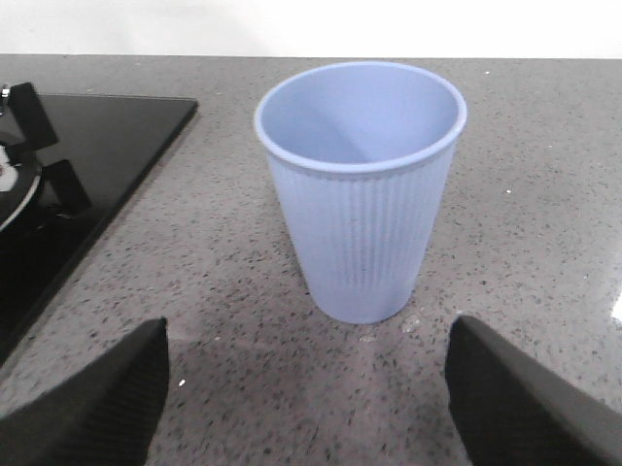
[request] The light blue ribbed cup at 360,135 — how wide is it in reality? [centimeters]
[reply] Probably around 6.9 centimeters.
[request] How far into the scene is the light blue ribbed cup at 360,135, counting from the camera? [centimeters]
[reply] The camera is 21.8 centimeters from the light blue ribbed cup at 360,135.
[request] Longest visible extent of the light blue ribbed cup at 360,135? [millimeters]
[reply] I'd guess 110 millimeters.
